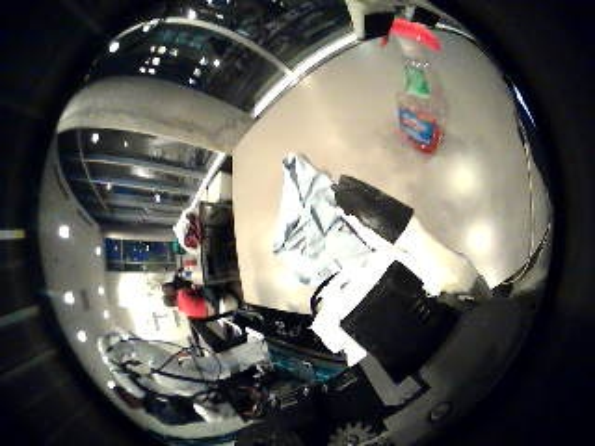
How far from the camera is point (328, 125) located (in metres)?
0.405

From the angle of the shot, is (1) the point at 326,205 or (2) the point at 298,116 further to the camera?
(2) the point at 298,116

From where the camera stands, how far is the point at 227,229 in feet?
7.143

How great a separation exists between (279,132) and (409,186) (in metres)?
0.547

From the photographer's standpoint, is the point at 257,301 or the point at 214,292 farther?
the point at 214,292

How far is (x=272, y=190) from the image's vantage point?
21.65 inches

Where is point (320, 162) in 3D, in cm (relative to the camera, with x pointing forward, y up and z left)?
(41.4, 17.7, -7.4)

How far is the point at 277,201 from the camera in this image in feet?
1.706

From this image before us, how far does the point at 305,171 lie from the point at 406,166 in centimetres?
27.8

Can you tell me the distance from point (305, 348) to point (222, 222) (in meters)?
2.501

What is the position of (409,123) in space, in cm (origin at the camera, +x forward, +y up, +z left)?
(18.6, 18.5, -21.7)

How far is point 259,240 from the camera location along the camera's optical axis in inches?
22.62

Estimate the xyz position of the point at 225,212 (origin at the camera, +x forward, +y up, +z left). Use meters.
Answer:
(2.315, 0.125, 1.242)

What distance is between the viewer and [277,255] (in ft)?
1.605

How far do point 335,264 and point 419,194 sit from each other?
260mm

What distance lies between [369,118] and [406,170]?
19.0cm

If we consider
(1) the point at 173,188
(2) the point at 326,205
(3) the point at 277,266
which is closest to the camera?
(2) the point at 326,205

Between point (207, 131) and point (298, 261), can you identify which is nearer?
point (298, 261)

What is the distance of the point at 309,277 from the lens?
397 mm

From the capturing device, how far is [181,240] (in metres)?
1.312

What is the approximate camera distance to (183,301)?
1.387m

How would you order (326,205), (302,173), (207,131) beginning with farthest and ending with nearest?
1. (207,131)
2. (302,173)
3. (326,205)

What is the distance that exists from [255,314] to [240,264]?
19.19 inches
